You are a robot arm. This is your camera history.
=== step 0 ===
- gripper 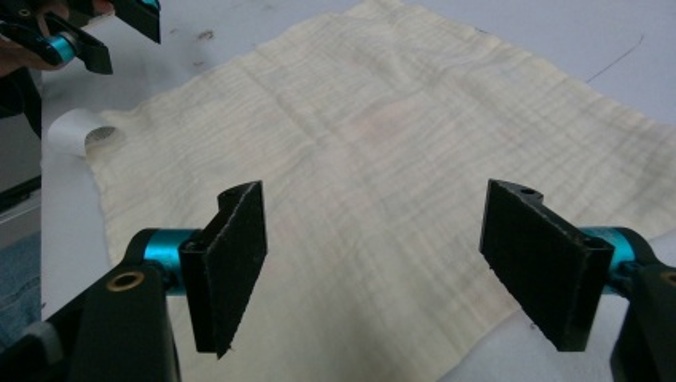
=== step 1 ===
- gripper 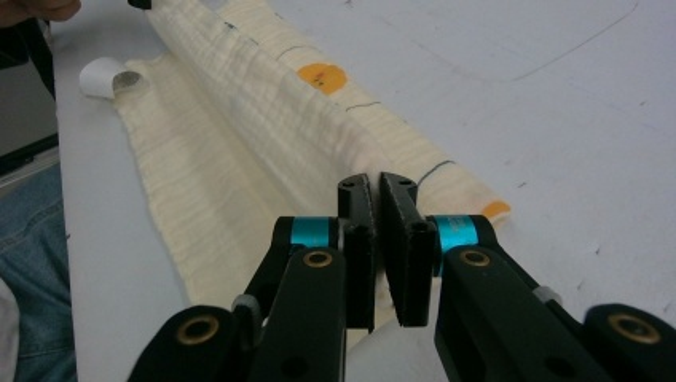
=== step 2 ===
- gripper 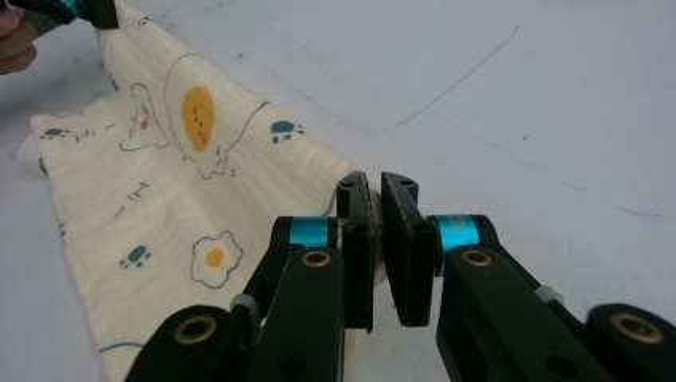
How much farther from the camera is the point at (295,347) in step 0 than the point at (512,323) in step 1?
91 millimetres.

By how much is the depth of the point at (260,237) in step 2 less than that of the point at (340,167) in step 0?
37 millimetres.

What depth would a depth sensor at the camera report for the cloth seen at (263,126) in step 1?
189 millimetres.

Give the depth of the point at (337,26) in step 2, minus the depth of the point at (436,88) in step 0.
50 millimetres.

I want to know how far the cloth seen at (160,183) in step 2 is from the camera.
214 millimetres.

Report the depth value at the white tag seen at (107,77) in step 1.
247 millimetres.

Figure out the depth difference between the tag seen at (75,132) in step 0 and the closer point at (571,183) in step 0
67 millimetres.

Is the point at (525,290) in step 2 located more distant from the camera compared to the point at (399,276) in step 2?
No.

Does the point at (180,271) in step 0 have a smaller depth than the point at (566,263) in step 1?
Yes.

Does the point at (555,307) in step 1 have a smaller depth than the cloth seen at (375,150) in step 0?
Yes.

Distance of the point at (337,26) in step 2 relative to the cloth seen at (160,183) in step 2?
183 millimetres.

